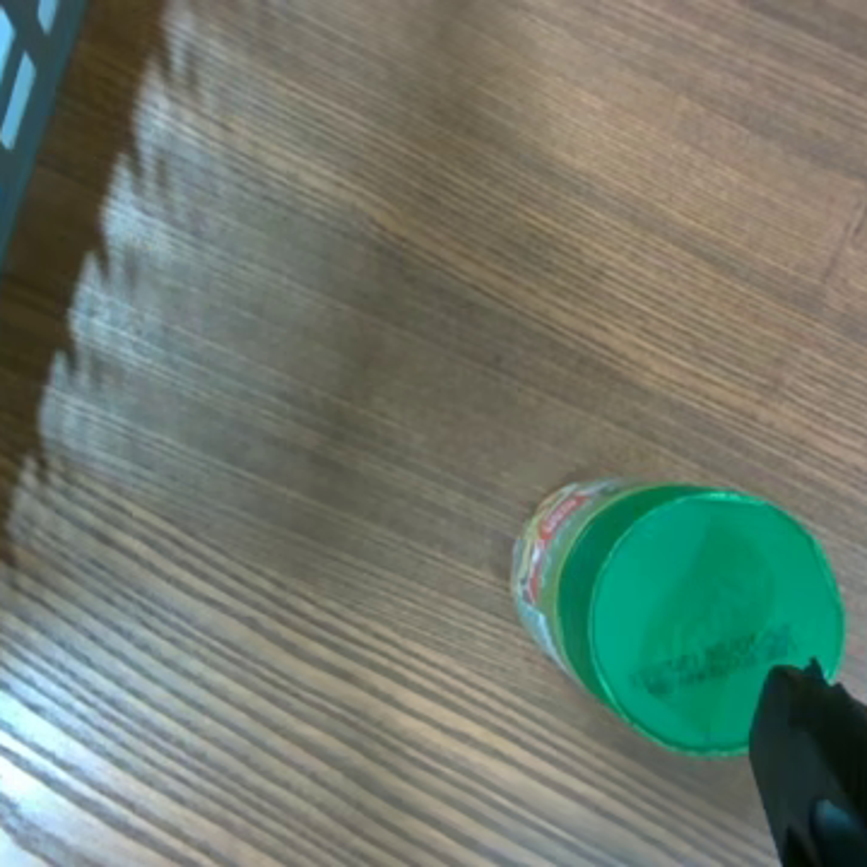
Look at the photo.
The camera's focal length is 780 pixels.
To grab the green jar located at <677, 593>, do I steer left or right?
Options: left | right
right
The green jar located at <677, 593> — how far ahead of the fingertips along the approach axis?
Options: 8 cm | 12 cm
8 cm
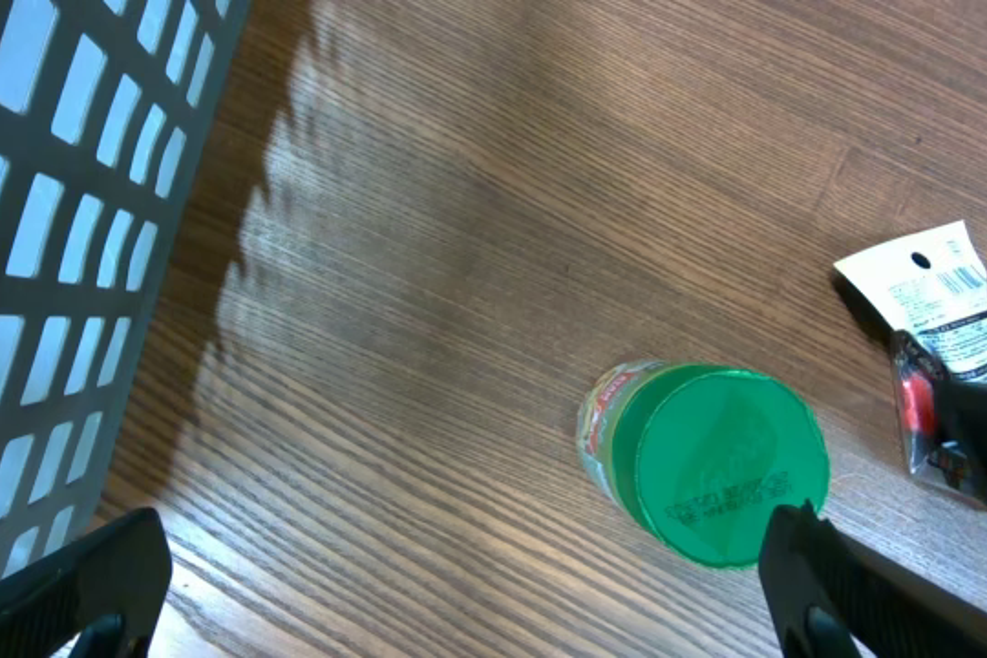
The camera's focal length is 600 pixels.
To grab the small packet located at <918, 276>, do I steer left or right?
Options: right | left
right
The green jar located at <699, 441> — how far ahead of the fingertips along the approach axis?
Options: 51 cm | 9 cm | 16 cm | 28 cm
9 cm
